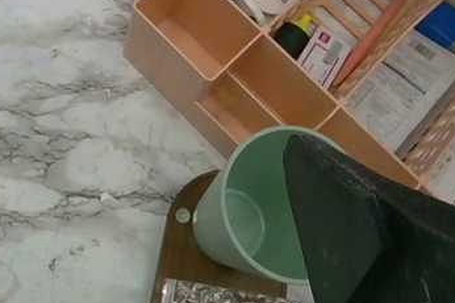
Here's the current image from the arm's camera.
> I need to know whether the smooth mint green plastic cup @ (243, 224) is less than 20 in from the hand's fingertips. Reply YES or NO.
YES.
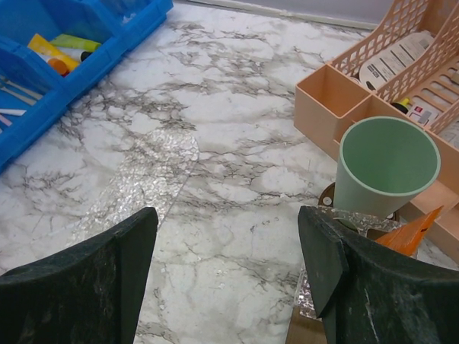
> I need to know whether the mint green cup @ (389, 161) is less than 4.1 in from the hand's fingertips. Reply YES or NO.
NO.
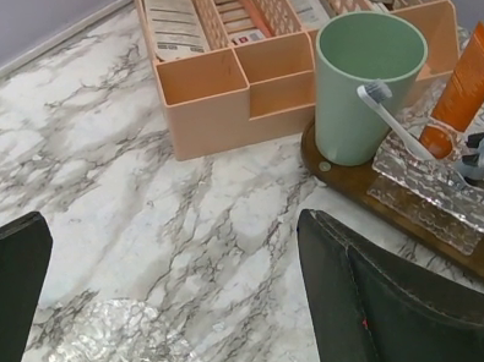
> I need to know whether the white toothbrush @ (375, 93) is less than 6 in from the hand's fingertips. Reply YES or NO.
NO.
